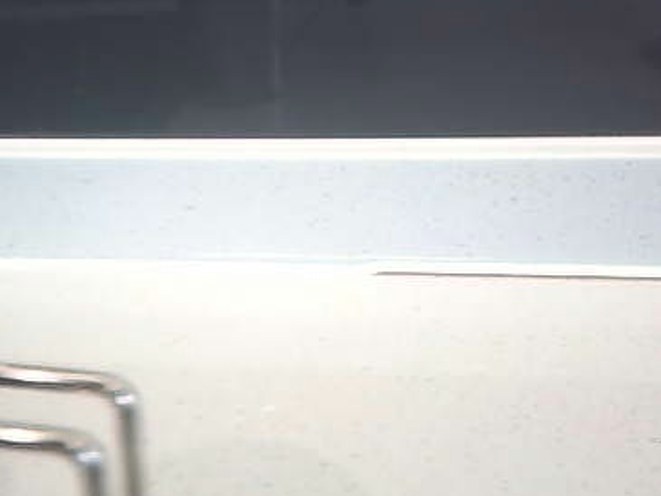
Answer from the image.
the point at (334, 493) range from camera = 0.236 m
the point at (477, 493) distance to camera = 0.238 m
the point at (545, 17) or the point at (610, 405) nearer camera = The point at (610, 405)
the point at (232, 296) depth = 0.345 m
lens-to-point at (268, 278) distance = 0.360 m
the point at (139, 172) depth = 0.352 m
the point at (139, 172) → the point at (334, 493) length = 0.176 m
